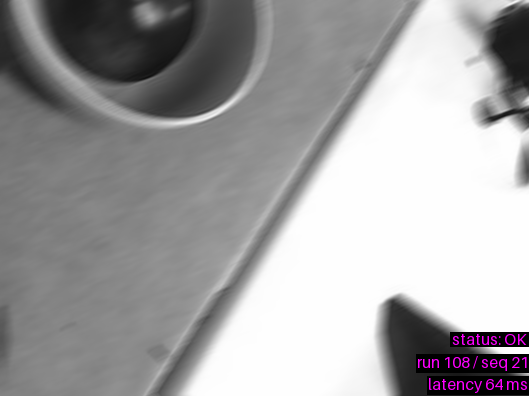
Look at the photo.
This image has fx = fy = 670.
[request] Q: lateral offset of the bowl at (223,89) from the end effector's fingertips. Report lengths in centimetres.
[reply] 1.1 right
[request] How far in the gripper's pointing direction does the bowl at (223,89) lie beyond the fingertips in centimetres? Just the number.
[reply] 18.7
